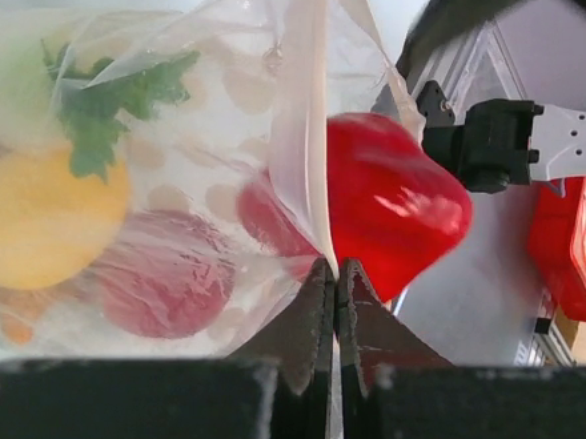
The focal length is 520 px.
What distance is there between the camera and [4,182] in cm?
29.7

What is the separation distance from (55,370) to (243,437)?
0.013m

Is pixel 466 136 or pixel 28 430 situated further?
pixel 466 136

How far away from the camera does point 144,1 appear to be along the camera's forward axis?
1.181 feet

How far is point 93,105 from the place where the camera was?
32.5cm

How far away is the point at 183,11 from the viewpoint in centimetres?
38.1

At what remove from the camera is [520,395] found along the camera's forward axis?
0.104ft

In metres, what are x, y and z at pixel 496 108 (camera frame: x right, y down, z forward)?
(0.200, -0.111, 0.493)

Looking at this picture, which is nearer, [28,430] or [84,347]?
[28,430]

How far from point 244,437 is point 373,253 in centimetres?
11.9

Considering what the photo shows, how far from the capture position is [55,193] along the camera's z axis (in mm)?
309

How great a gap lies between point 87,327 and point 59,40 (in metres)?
0.172

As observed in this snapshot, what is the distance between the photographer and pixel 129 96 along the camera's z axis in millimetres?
339

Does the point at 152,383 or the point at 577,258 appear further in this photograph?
the point at 577,258

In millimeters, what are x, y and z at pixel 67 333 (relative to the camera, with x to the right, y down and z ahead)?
(-130, 65, 315)

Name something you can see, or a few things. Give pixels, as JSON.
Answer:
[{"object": "zipper strip", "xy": [300, 111]}]

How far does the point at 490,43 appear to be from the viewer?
0.720 metres
